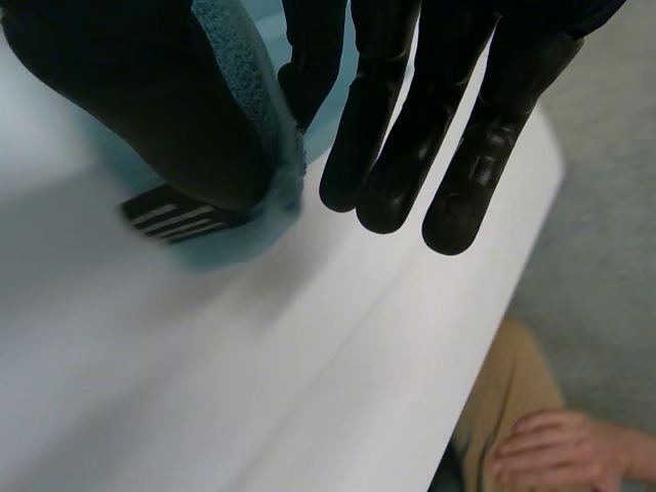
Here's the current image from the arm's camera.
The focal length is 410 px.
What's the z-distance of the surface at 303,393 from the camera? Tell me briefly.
Somewhere near 23.8 centimeters.
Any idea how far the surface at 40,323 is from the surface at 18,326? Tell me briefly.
approx 0.7 centimeters
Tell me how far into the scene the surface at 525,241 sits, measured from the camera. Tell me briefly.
Roughly 48.5 centimeters from the viewpoint.
